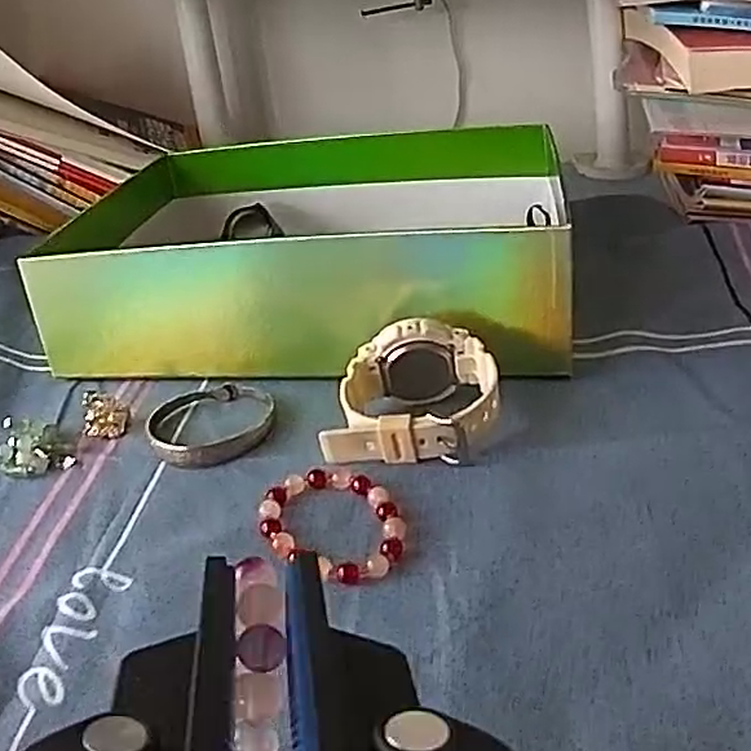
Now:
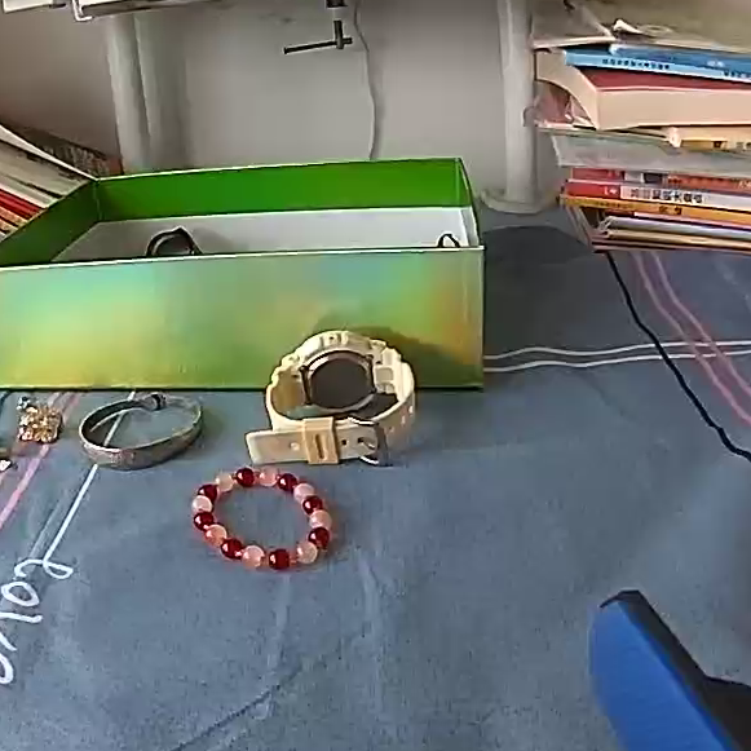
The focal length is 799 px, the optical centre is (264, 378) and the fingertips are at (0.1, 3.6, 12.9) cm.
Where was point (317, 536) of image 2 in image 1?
[389, 548]
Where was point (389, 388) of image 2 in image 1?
[472, 379]
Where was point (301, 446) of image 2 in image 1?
[377, 445]
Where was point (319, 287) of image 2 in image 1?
[399, 269]
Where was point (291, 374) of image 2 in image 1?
[367, 365]
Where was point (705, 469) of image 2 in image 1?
out of view
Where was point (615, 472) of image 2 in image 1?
[709, 474]
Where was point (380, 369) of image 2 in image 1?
[462, 359]
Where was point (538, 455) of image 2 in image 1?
[628, 454]
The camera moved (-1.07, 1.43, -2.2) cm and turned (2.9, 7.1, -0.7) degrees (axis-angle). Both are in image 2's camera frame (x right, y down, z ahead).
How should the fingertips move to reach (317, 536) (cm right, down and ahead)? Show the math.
In image 1: (389, 548)
Lens distortion: small
Corrected for the turn = (389, 548) rotated by (-2.9, -7.1, 0.7) degrees = (288, 590)
Disparity in y = 590 - 536 = 54 px
Pixels from centre = 590 - 378 = 212 px
Depth = (focal length * move down - pixels from centre * move ahead) / disparity = (799 * 1.43 - 212 * (-2.2)) / 54 = (1142.57 - (-466.4)) / 54 = 1608.97 / 54 = 29.8 cm
Right of the camera = (x - centre x) * depth / focal length = (317 - 264) * 29.8 / 799 = 2.0 cm
Down from the camera = (y - centre y) * depth / focal length = (536 - 378) * 29.8 / 799 = 5.9 cm
From the fingertips = (right, down, depth) - fingertips = (2.0, 5.9, 29.8) - (0.1, 3.6, 12.9) = (1.9, 2.3, 16.9) cm
Would the fingertips close on that exact spot? no
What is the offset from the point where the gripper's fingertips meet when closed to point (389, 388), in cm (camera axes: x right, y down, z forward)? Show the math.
In image 1: (472, 379)
Lens distortion: small
Corrected for the turn = (472, 379) rotated by (-2.9, -7.1, 0.7) degrees = (369, 421)
Disparity in y = 421 - 388 = 33 px
Pixels from centre = 421 - 378 = 43 px
Depth = (focal length * move down - pixels from centre * move ahead) / disparity = (799 * 1.43 - 43 * (-2.2)) / 33 = (1142.57 - (-94.6)) / 33 = 1237.17 / 33 = 37.5 cm
Right of the camera = (x - centre x) * depth / focal length = (389 - 264) * 37.5 / 799 = 5.9 cm
Down from the camera = (y - centre y) * depth / focal length = (388 - 378) * 37.5 / 799 = 0.5 cm
From the fingertips = (right, down, depth) - fingertips = (5.9, 0.5, 37.5) - (0.1, 3.6, 12.9) = (5.8, -3.1, 24.6) cm
Would the fingertips close on that exact spot? no
